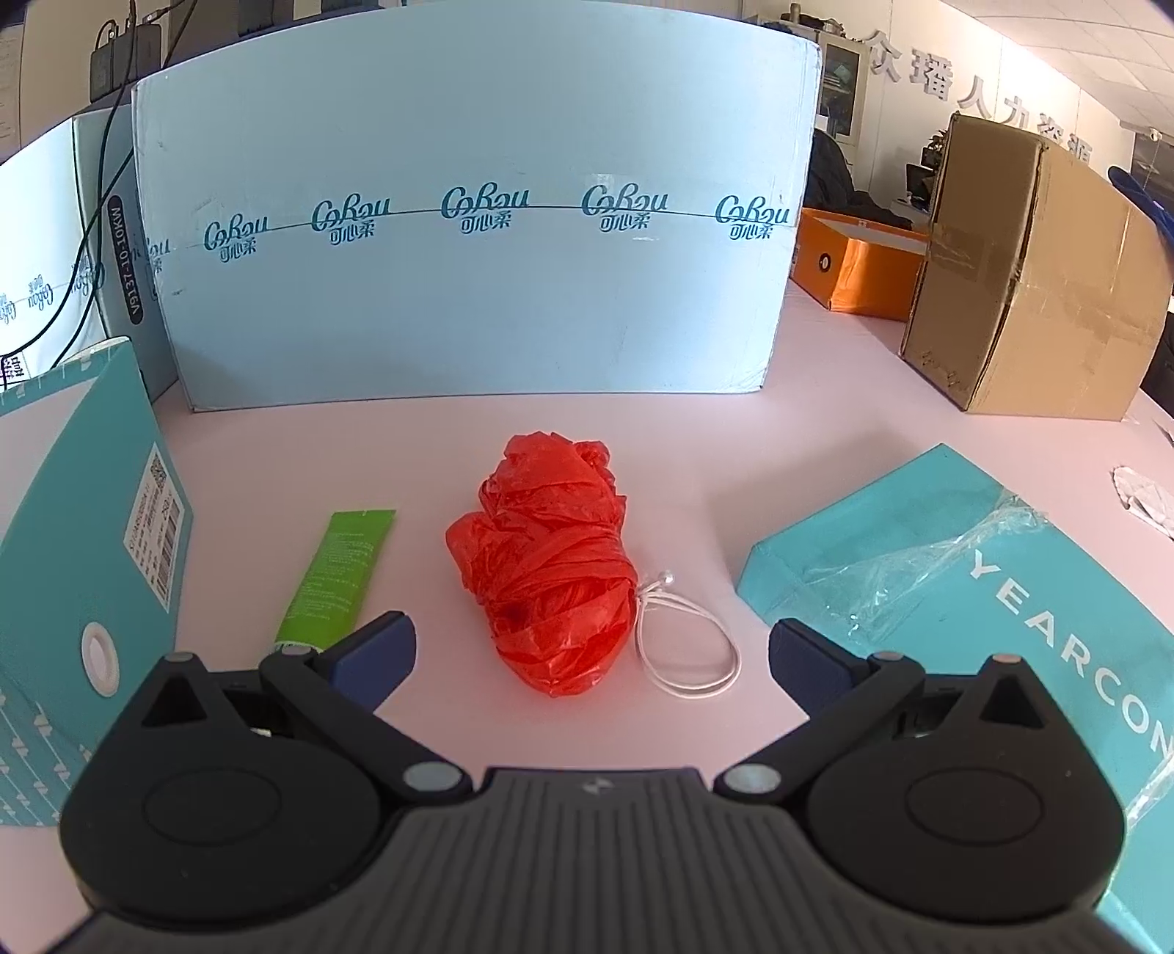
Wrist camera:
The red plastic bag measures 6.2 cm across.
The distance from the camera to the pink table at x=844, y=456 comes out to 35.0 cm.
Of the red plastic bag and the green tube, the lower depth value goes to the red plastic bag.
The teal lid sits 21.0 cm from the camera.
